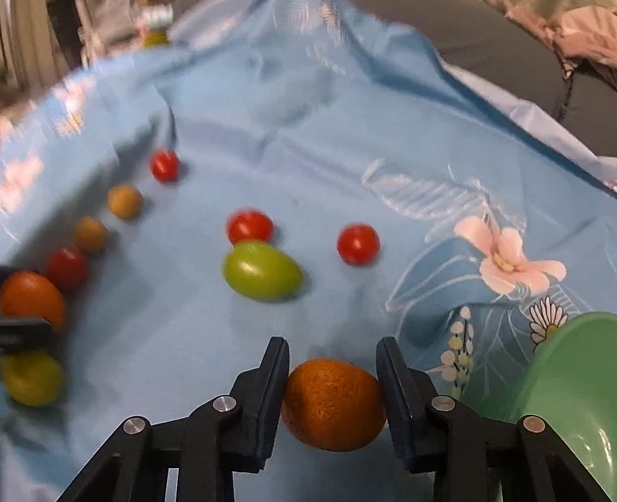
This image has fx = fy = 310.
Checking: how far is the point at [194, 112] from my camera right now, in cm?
25.4
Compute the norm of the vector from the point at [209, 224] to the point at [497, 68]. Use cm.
46.5
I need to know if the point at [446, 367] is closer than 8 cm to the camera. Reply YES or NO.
NO
